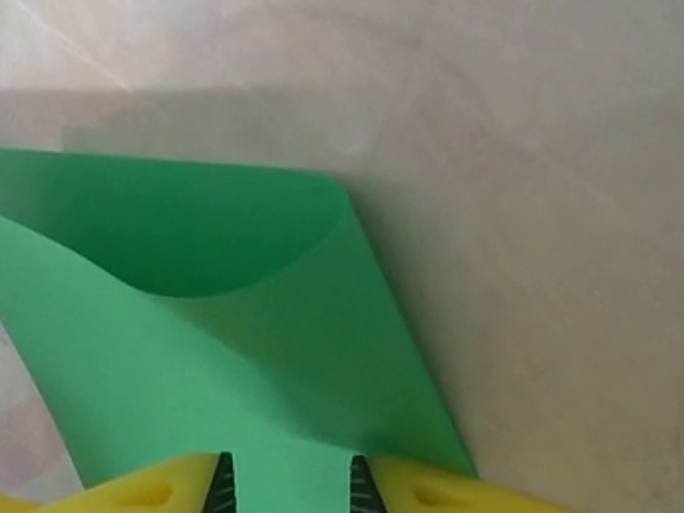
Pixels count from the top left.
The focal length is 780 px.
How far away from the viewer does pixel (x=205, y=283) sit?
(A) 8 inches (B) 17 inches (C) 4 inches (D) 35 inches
(C)
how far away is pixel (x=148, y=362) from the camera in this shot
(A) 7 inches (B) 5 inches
(B)
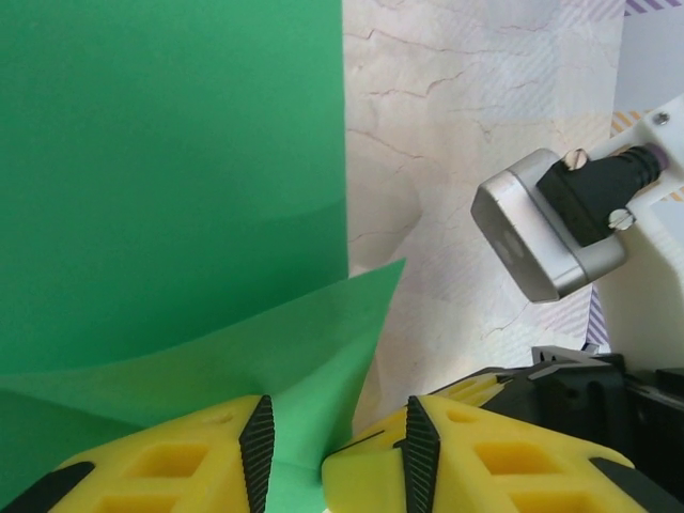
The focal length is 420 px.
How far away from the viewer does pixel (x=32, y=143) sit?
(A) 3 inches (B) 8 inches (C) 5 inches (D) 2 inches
(A)
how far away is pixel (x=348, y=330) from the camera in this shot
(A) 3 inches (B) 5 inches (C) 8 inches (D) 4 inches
(B)
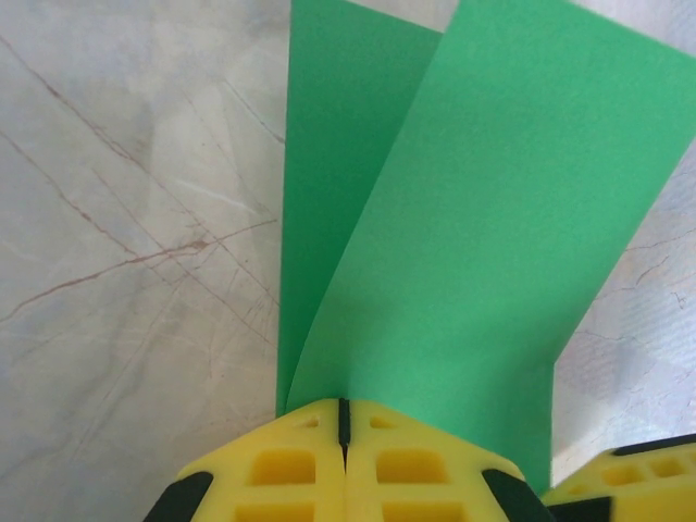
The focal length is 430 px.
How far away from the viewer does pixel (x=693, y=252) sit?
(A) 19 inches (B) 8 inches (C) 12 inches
(B)
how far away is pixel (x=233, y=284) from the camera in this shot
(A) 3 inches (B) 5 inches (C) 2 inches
(A)
